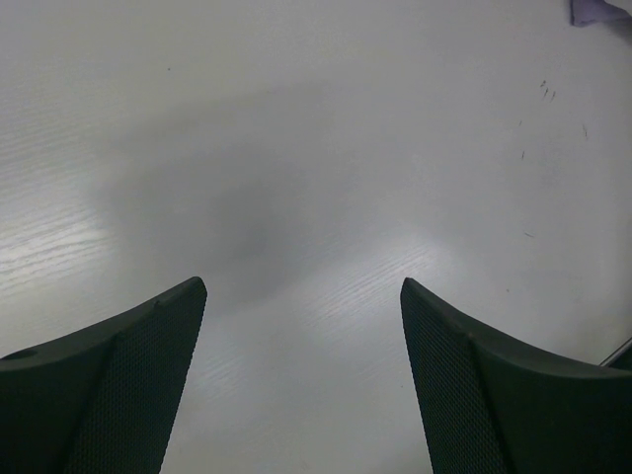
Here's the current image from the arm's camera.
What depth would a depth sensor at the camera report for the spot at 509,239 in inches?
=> 17.8 inches
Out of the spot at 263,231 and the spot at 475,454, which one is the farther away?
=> The spot at 263,231
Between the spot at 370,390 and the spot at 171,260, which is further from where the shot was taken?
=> The spot at 370,390
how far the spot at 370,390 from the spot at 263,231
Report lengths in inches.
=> 7.8 inches
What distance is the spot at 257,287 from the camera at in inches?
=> 13.0 inches
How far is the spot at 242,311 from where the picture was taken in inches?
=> 12.8 inches
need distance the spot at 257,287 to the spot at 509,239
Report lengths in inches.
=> 12.0 inches
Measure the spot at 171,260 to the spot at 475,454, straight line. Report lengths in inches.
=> 10.4 inches
